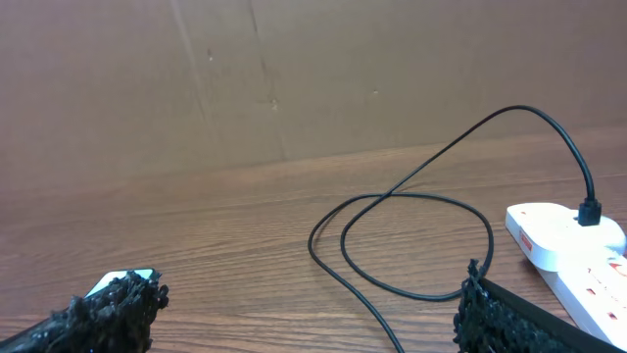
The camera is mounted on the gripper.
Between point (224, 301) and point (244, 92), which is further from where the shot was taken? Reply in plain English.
That's point (244, 92).
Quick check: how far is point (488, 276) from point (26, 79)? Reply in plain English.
roughly 906 mm
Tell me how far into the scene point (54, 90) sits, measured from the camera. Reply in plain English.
About 669 mm from the camera.
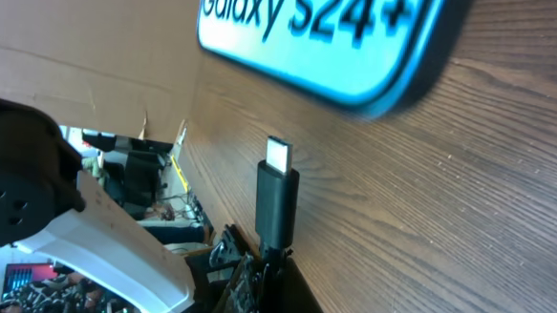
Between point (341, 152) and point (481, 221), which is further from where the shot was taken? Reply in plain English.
That's point (341, 152).
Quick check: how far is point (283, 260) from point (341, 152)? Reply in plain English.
roughly 320 mm
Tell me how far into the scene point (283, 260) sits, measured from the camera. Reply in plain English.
About 86 mm from the camera.
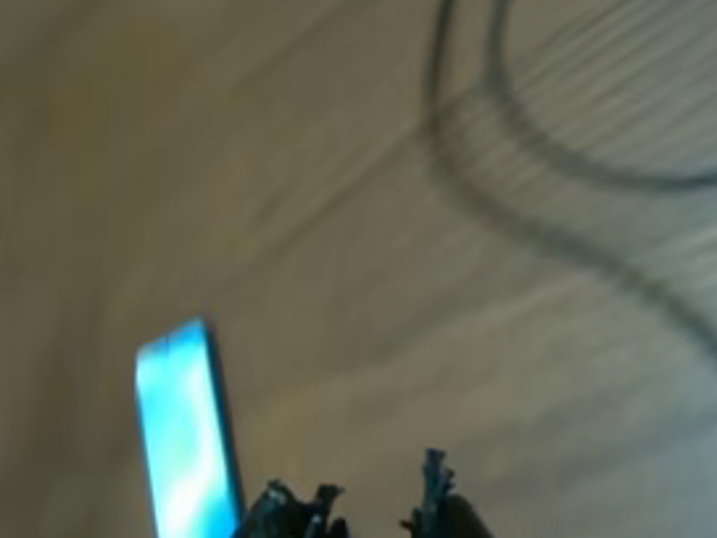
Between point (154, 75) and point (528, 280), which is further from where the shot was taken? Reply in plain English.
That's point (154, 75).
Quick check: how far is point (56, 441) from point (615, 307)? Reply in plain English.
roughly 442 mm
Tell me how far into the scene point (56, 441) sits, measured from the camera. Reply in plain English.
About 645 mm from the camera.
